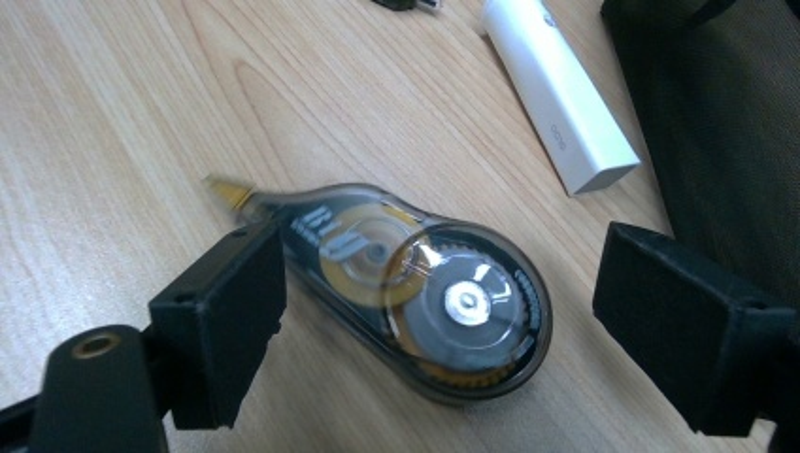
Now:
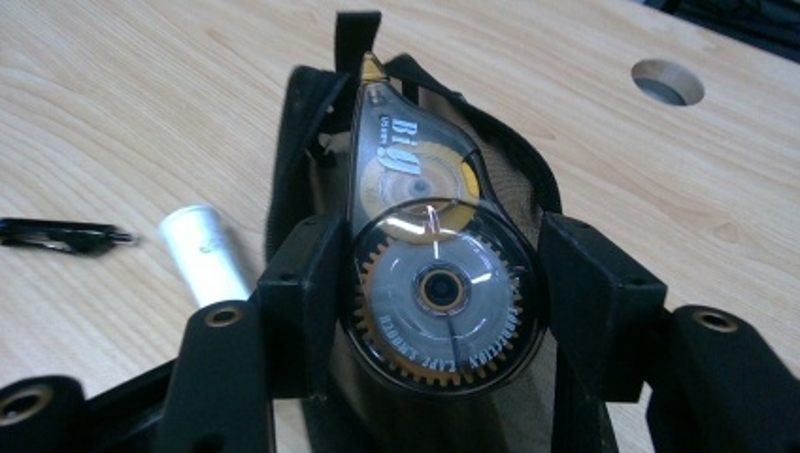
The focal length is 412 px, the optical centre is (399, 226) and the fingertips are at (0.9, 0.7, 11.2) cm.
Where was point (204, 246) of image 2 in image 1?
[547, 19]
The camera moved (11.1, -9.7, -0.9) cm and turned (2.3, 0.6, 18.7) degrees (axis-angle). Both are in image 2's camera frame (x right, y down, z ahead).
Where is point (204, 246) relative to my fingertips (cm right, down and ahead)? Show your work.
In image 1: (547, 19)
Lens distortion: small
With the camera's turn undone = (547, 19) rotated by (-2.3, -0.6, -18.7) degrees = (470, 5)
Parallax in x = 470 - 204 = 266 px
Pixels from centre = 470 - 399 = 71 px
Depth = (focal length · move right - pixels from centre · move ahead) / parallax = (412 · 11.1 - 71 · (-0.9)) / 266 = (4573.2 - (-63.9)) / 266 = 4637.1 / 266 = 17.4 cm
Right of the camera = (x - centre x) · depth / focal length = (204 - 399) · 17.4 / 412 = -8.2 cm
Down from the camera = (y - centre y) · depth / focal length = (246 - 226) · 17.4 / 412 = 0.8 cm
Offset = (right, down, depth) - fingertips = (-8.2, 0.8, 17.4) - (0.9, 0.7, 11.2) = (-9.1, 0.1, 6.2) cm
Between the fingers? no
